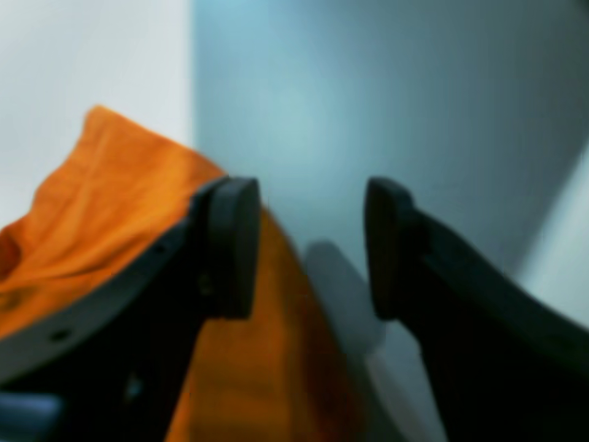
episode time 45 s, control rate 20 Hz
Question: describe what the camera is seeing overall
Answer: A blurry close-up of crumpled orange fabric on the left and lower part of the view, with two dark gripper fingers in front of it. Behind it is a smooth grey-blue surface, with pale areas at the upper left and right.

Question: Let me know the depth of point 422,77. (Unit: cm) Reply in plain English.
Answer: It's about 14.8cm away.

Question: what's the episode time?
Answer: The episode time is 45 s.

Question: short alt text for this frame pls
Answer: Gripper fingers near orange fabric

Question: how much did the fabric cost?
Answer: Can't tell from a photo.

